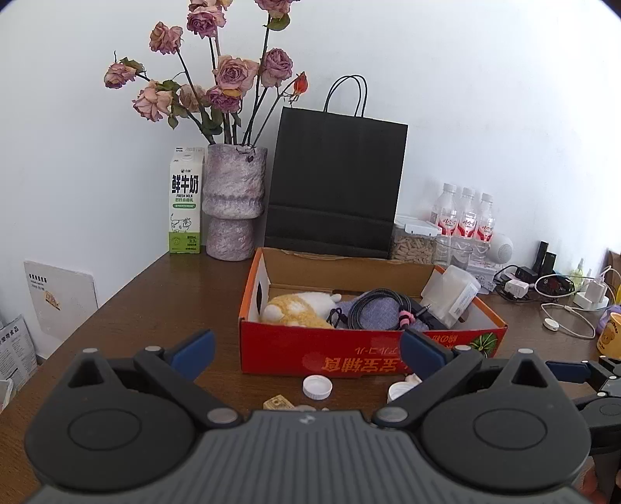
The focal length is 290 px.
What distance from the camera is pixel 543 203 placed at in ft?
2.167

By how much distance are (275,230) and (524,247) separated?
737mm

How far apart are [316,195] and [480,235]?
0.432 m

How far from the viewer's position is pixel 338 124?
51.9 centimetres

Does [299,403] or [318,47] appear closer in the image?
[299,403]

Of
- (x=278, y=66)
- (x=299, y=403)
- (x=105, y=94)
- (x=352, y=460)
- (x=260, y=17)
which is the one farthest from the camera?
(x=105, y=94)

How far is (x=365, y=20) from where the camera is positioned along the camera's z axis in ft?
1.685

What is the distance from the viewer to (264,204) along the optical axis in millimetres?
600

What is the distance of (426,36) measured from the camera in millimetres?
522

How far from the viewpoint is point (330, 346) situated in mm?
280

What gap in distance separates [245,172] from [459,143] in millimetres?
523

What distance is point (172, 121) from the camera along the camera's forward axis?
44.9 cm

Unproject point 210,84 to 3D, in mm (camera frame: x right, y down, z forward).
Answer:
(-231, -417, 568)

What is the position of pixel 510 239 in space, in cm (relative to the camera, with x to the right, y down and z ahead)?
(59.3, -6.1, 69.8)

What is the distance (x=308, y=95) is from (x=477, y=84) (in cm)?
45.0

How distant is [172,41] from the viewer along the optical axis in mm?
368

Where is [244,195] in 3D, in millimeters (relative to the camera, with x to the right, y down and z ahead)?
(-123, -125, 547)

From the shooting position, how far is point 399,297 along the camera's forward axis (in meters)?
0.382

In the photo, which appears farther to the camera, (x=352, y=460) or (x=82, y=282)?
(x=82, y=282)

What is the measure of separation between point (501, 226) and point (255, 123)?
704 millimetres

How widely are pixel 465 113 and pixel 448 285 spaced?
1.628 ft

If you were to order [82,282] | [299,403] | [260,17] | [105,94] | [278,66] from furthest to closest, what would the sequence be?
[82,282]
[105,94]
[260,17]
[278,66]
[299,403]
